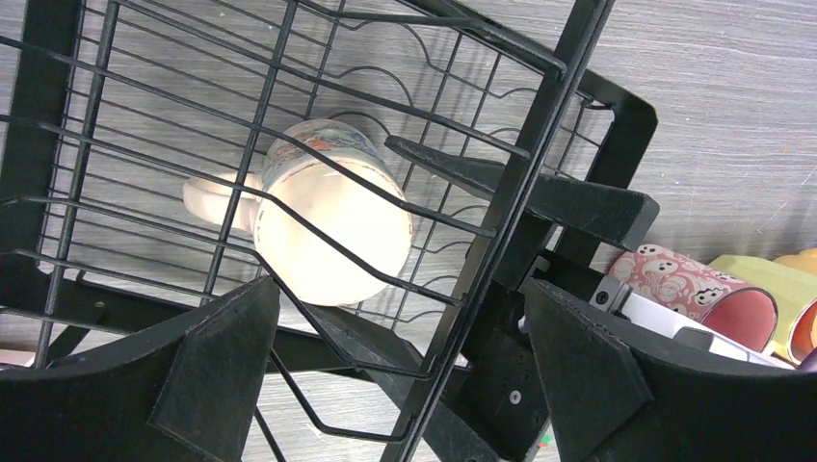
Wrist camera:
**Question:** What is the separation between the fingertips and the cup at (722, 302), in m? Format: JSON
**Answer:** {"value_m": 0.316}

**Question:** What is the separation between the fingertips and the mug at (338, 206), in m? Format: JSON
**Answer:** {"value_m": 0.058}

